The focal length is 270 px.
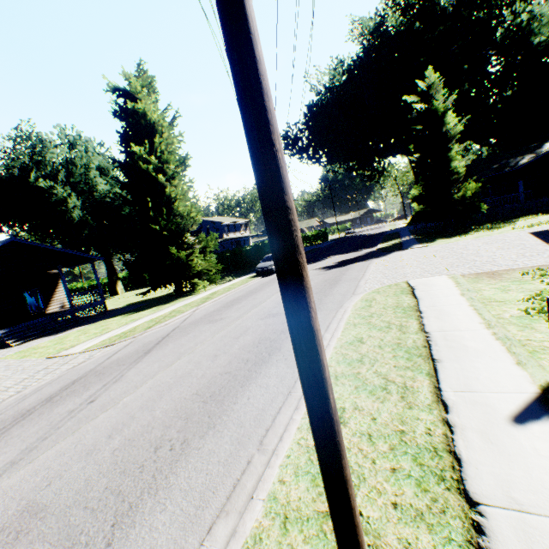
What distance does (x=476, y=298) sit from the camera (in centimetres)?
775

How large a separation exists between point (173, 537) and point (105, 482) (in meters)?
1.66

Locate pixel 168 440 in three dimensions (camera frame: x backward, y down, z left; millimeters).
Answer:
(-4543, 2747, 1753)

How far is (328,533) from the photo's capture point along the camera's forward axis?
253cm

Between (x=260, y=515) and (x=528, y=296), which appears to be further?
(x=528, y=296)

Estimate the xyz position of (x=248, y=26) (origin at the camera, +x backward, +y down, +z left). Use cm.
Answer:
(-156, -141, 15)

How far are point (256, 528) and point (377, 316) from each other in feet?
19.8

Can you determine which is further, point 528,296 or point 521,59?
point 521,59

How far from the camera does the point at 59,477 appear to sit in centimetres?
423

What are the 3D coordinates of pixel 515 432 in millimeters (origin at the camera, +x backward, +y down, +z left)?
(-3141, 1811, -2753)

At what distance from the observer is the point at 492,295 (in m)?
7.68

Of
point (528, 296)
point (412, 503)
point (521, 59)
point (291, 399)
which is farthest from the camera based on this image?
point (521, 59)

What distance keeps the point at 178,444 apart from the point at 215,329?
612 cm

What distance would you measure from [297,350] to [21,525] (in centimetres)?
465

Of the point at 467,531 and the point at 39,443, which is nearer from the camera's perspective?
the point at 467,531

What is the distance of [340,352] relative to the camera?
238 inches

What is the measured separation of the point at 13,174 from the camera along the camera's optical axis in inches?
1276

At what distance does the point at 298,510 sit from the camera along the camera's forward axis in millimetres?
2799

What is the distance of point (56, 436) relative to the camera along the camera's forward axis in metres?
5.43

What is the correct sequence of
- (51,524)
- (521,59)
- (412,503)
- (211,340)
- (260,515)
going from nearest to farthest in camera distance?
(412,503) → (260,515) → (51,524) → (211,340) → (521,59)

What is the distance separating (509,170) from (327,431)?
35360mm

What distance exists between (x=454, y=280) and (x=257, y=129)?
10186mm

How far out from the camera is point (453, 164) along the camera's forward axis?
2341cm
